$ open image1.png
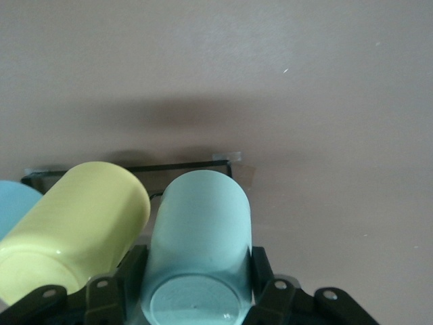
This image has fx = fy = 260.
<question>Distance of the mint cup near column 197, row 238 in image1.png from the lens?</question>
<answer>0.129 m</answer>
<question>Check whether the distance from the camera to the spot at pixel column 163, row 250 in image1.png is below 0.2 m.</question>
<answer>yes</answer>
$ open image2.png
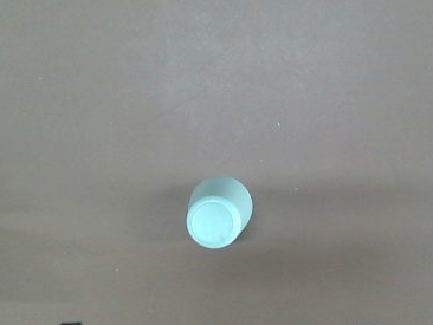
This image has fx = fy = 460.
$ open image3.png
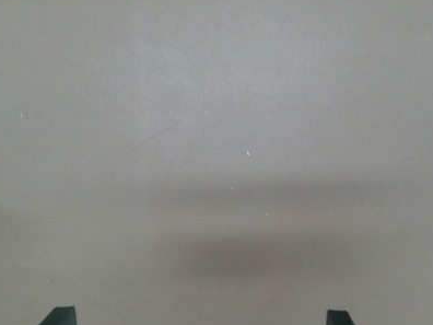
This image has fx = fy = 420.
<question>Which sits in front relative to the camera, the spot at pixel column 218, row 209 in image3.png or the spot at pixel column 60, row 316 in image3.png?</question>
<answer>the spot at pixel column 60, row 316 in image3.png</answer>
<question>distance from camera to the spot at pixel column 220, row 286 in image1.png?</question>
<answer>0.117 m</answer>
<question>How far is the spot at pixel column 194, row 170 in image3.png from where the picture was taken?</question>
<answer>0.529 m</answer>
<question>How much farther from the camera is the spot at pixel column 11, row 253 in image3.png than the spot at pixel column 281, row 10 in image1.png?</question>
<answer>0.317 m</answer>
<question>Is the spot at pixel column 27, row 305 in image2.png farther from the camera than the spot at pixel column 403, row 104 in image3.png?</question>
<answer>yes</answer>
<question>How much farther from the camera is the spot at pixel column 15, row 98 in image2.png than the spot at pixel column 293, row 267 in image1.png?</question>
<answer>0.237 m</answer>
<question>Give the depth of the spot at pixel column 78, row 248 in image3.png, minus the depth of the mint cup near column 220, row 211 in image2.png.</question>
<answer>0.085 m</answer>
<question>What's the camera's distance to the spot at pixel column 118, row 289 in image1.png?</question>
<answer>0.113 m</answer>
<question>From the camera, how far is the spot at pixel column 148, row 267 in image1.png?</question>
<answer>0.129 m</answer>
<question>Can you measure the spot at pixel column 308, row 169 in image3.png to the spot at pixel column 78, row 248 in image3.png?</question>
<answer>0.309 m</answer>
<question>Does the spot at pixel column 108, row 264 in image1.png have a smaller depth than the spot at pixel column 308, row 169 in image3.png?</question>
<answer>yes</answer>
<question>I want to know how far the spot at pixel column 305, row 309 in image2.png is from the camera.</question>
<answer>0.556 m</answer>
